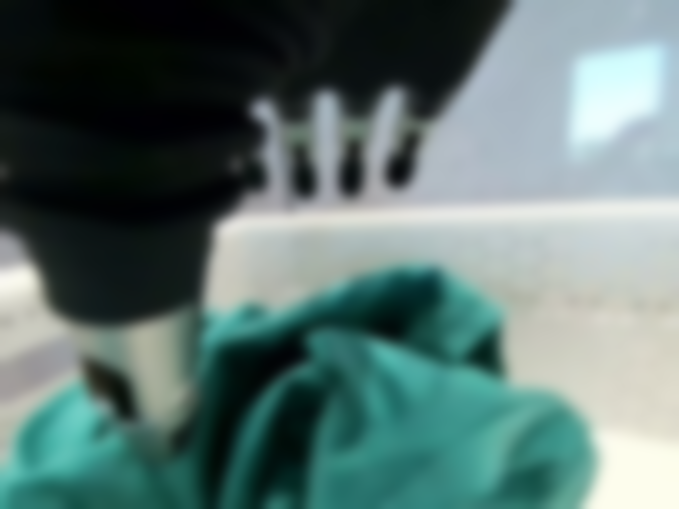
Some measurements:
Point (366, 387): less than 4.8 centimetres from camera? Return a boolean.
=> False
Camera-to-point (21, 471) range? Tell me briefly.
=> Approximately 9.3 centimetres.
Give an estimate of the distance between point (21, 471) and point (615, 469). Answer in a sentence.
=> They're about 29.1 centimetres apart.
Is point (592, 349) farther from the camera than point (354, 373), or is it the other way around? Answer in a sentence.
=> The more distant is point (592, 349).
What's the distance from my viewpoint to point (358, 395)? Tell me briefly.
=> About 9.2 centimetres.
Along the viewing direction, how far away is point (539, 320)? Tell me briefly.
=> Estimated at 21.3 centimetres.
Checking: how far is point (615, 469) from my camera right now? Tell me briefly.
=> Maybe 20.1 centimetres.
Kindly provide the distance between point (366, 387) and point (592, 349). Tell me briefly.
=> Straight line: 19.2 centimetres.
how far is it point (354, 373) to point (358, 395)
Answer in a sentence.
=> It comes to 0.6 centimetres.
